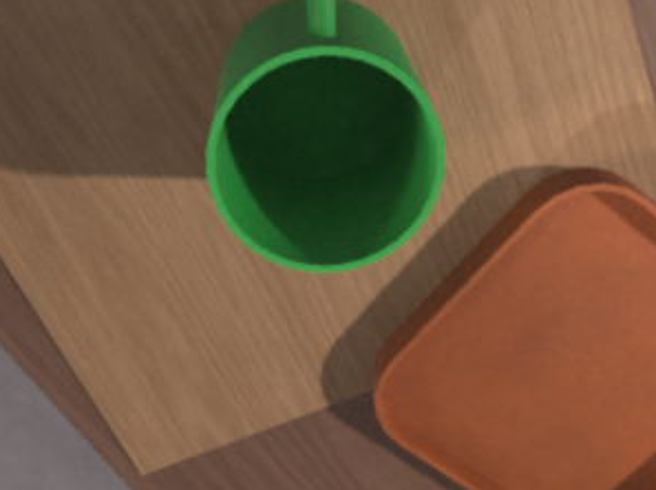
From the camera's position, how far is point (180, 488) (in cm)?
51.8

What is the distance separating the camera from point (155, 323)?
18.59 inches

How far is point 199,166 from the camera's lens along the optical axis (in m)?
0.439

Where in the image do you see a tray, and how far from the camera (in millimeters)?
(588, 363), 490 millimeters

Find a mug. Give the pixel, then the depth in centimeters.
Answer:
(323, 129), 43.0 centimeters

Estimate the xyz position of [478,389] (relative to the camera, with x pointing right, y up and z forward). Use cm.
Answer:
(7.8, -7.5, 49.4)

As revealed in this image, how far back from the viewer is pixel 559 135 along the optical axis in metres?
0.441

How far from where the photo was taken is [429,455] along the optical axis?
49.0cm

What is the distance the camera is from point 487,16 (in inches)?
16.41

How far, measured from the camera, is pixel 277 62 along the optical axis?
324 millimetres

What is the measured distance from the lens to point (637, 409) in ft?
1.653

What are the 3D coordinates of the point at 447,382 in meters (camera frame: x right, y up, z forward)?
(0.062, -0.072, 0.491)
